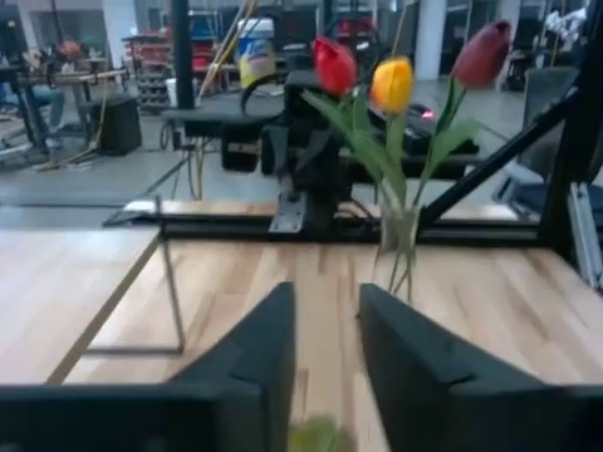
For the spot at pixel (558, 241) and the spot at pixel (347, 75), whose distance to the camera is larger?
Answer:
The spot at pixel (558, 241)
Need to know the nearer one: the spot at pixel (210, 119) or the spot at pixel (32, 118).
Answer:
The spot at pixel (210, 119)
Judging from the image, how far is the spot at pixel (32, 118) from the spot at pixel (538, 239)?
Answer:
Approx. 395.0 cm
what is distance of the spot at pixel (58, 123) to the camera
Answer:
Approx. 354.3 cm
The spot at pixel (214, 350) is how far from the camera?
Answer:
Approx. 6.7 cm
Quick one: depth of the spot at pixel (538, 239)?
Answer:
Approx. 67.2 cm
